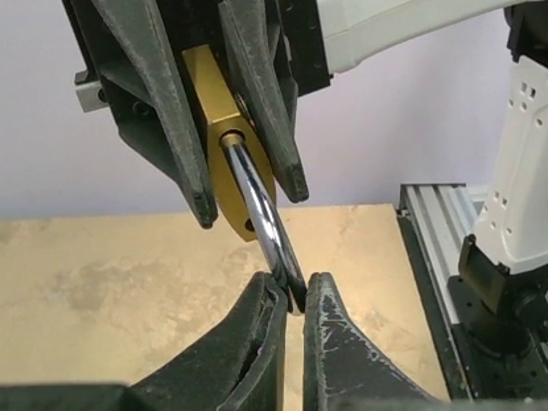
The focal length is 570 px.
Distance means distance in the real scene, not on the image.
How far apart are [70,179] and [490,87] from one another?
1.968ft

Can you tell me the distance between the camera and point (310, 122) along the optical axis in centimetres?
77.8

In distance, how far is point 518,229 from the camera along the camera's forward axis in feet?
1.557

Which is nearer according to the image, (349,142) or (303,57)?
(303,57)

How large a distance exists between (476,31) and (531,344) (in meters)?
0.389

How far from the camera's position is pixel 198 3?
0.187 m

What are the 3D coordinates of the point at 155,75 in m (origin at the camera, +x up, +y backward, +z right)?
(0.033, -0.149, -0.030)

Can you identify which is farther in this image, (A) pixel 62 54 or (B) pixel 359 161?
(B) pixel 359 161

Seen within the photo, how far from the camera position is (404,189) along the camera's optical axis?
85.1 centimetres

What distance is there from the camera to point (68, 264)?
763 millimetres

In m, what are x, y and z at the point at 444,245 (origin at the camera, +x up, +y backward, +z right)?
(-0.053, -0.749, 0.231)

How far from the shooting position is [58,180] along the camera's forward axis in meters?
0.833

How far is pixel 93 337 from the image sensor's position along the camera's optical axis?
66.3 cm

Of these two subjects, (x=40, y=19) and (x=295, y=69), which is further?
(x=40, y=19)

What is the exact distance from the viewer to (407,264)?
0.732 meters

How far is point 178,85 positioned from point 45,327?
1.983 ft

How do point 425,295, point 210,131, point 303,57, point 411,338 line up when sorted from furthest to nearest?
point 425,295 → point 411,338 → point 303,57 → point 210,131

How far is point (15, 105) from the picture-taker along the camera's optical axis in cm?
76.6

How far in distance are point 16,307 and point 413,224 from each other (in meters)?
0.521

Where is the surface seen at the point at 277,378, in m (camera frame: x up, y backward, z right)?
(-0.027, -0.091, 0.001)

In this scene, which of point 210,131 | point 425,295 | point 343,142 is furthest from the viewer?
point 343,142

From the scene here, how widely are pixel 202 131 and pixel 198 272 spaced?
600 mm

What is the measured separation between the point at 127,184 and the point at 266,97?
71.6cm
